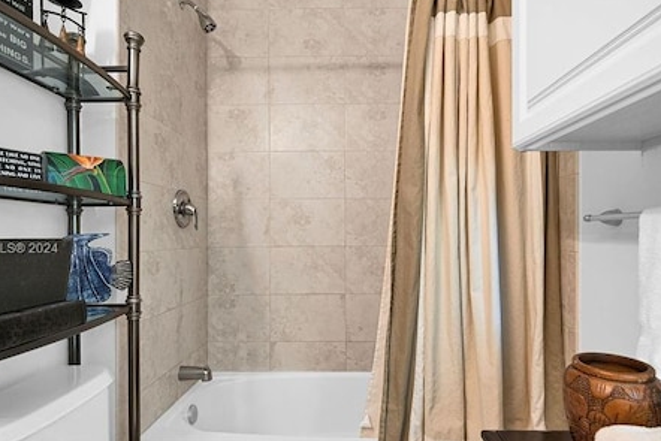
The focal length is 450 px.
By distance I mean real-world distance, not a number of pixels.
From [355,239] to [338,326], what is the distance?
449 mm

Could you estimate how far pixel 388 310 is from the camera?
4.89 ft

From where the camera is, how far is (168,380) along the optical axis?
176 cm

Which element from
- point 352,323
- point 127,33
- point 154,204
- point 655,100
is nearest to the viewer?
point 655,100

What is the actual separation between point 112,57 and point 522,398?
1.71 meters

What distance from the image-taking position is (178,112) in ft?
6.27

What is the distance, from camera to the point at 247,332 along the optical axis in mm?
2264

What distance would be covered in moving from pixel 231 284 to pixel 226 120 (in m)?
0.83

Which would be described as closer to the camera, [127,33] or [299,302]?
[127,33]

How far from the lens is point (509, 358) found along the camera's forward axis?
147cm

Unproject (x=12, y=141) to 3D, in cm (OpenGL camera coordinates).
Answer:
(-79, 19, -115)

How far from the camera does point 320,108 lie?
2.30m

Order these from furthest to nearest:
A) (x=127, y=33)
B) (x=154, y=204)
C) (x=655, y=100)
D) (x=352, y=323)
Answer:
(x=352, y=323) → (x=154, y=204) → (x=127, y=33) → (x=655, y=100)

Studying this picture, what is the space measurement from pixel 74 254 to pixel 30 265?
0.27 m

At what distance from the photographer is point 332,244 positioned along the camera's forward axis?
7.47 feet

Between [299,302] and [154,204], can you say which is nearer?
[154,204]

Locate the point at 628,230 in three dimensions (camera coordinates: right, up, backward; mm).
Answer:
(743, -28, -1101)

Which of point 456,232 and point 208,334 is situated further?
point 208,334

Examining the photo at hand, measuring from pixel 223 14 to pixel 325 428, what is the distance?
6.92ft

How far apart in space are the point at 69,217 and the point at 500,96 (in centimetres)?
140

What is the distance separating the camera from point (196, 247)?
6.97ft

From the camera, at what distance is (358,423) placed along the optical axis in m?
2.14

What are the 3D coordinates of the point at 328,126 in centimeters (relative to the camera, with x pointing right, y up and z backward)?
(-1, 47, -229)
